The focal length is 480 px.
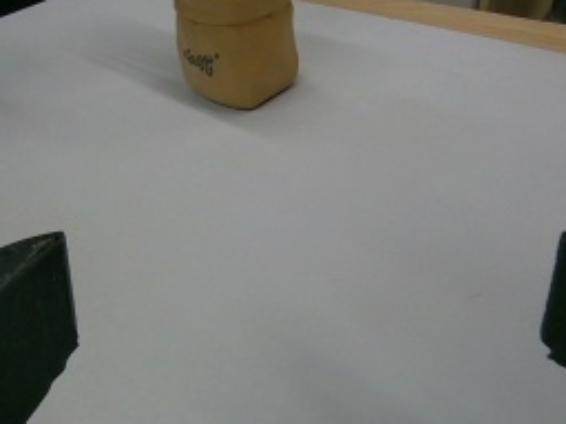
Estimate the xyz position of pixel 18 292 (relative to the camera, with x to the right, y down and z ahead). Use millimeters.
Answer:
(-39, 12, 69)

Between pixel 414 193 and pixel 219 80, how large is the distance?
0.145 m

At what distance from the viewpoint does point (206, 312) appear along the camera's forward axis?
0.657 feet

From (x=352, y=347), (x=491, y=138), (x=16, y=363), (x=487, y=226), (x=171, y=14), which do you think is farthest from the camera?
(x=171, y=14)

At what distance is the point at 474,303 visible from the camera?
190 millimetres

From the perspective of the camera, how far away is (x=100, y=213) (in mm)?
257

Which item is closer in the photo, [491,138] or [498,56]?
[491,138]

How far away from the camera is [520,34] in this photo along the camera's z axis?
1.315 ft

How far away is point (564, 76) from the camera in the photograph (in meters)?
0.311

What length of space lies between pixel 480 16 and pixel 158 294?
0.388 metres

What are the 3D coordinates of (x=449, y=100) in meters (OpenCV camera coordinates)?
(0.104, -0.069, 0.303)

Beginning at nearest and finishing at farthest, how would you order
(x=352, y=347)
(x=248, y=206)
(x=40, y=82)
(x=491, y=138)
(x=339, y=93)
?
(x=352, y=347) → (x=248, y=206) → (x=491, y=138) → (x=339, y=93) → (x=40, y=82)

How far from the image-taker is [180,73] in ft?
1.231

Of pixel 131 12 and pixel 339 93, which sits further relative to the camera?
pixel 131 12

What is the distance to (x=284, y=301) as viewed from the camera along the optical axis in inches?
7.91

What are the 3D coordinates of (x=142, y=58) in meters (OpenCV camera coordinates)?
(-0.120, -0.131, 0.405)

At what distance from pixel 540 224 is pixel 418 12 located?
0.308 metres

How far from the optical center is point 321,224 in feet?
0.765

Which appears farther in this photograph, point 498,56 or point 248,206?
point 498,56

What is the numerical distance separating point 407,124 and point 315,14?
0.662ft

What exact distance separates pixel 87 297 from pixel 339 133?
167 millimetres

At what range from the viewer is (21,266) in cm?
7.1

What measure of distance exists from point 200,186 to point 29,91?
216mm
